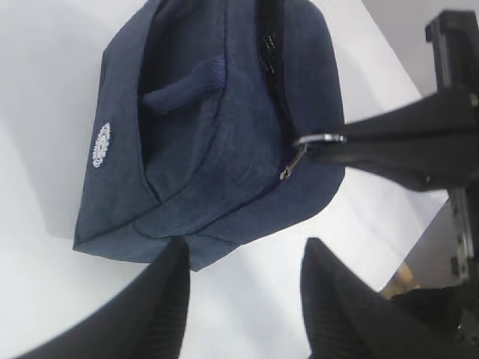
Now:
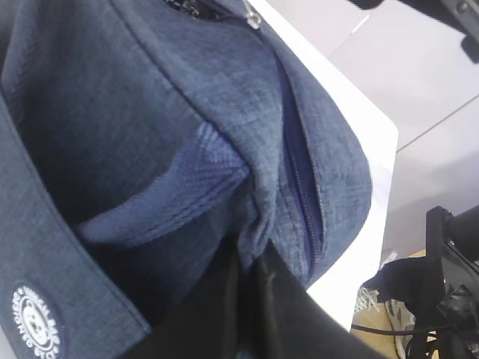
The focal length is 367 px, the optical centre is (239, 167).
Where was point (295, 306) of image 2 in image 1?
on the gripper
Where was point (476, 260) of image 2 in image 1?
out of view
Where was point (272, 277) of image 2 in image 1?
on the gripper
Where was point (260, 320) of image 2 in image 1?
on the gripper
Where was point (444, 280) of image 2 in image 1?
[459, 326]
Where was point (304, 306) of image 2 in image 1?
on the gripper
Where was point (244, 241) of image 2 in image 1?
moved
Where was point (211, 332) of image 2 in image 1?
on the gripper
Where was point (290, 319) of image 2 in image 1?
on the gripper
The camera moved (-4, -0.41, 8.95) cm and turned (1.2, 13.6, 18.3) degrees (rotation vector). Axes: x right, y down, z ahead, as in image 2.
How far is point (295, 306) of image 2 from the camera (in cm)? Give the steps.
In image 1: it moves with the camera, so can't triangulate
Depth by eye: about 7.9 cm
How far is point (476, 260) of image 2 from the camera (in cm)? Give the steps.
In image 1: out of view, so can't triangulate
Depth by eye: about 57.6 cm
